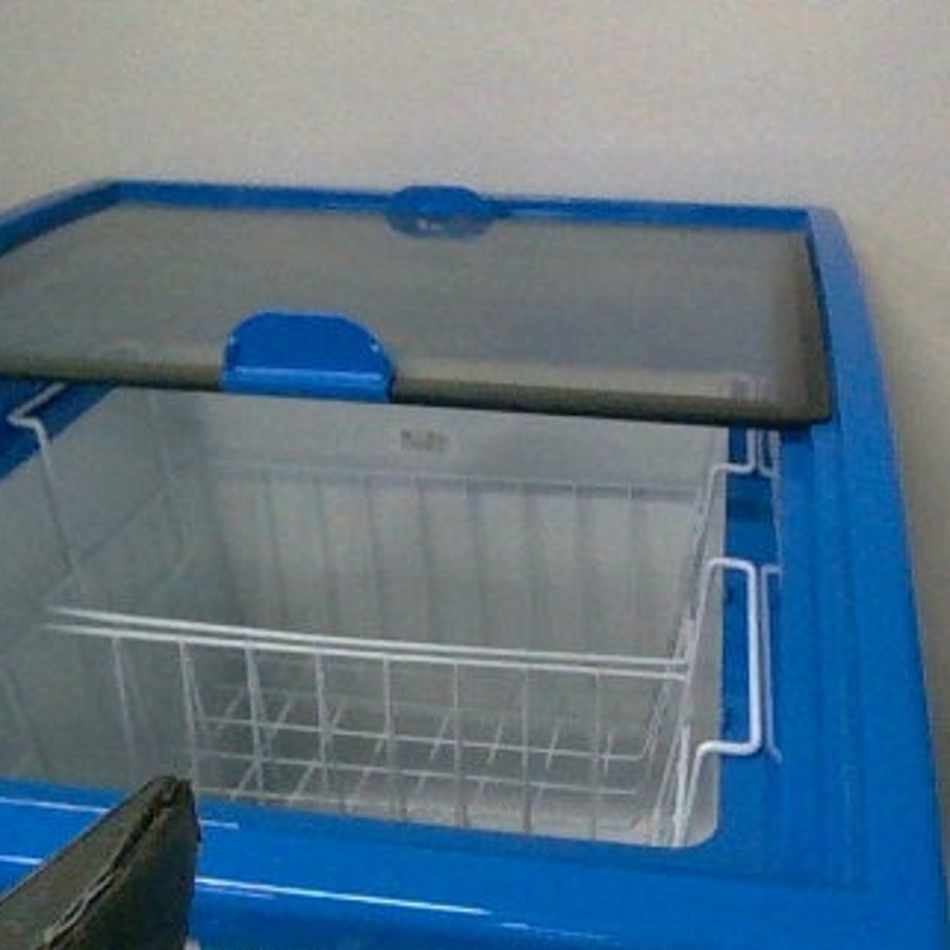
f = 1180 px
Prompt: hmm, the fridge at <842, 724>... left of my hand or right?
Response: Relative to my fingers, the fridge at <842, 724> is on my right.

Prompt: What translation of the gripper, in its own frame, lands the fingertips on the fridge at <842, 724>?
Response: Using the gripper's own axes, the move from the fingertips to the fridge at <842, 724> is 79 mm right, 168 mm down and 229 mm forward.

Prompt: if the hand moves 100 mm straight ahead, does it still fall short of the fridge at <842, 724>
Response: yes

